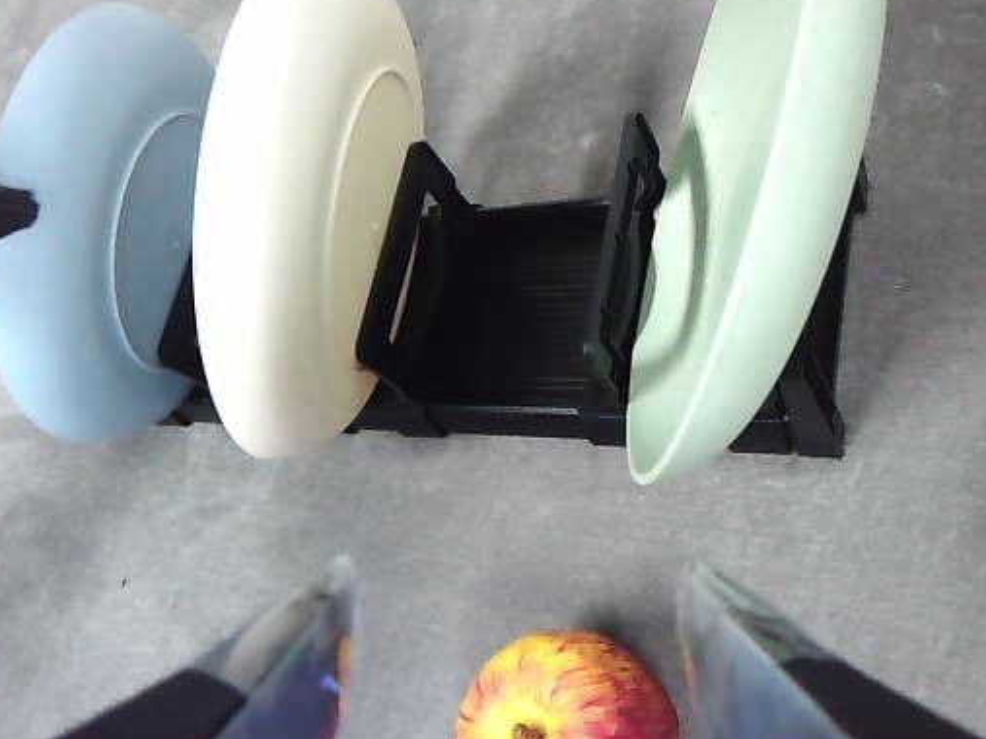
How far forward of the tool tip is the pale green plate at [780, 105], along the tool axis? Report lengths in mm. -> About 82 millimetres, forward only.
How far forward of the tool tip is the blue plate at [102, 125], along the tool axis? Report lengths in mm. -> About 249 millimetres, forward only.
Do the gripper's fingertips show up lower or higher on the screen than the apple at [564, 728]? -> The gripper's fingertips are higher in the picture.
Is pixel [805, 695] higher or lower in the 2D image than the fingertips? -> In the 2D image, pixel [805, 695] appears lower than the fingertips.
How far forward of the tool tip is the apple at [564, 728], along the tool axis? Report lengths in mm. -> About 102 millimetres, forward only.
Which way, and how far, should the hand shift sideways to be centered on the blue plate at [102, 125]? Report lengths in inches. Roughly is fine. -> Roughly 6 inches to the left.
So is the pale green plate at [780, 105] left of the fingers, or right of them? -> Right for the pale green plate at [780, 105].
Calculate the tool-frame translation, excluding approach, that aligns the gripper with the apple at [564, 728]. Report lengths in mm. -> To line the gripper up with the apple at [564, 728] in its own frame, it should move 14 millimetres to the right and 114 millimetres down.
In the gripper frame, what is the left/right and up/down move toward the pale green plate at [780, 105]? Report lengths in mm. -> The gripper should go 55 millimetres to the right and 67 millimetres up.
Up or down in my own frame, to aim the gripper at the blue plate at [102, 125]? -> For pointing at the blue plate at [102, 125], the required vertical shift in the gripper's own frame is up.
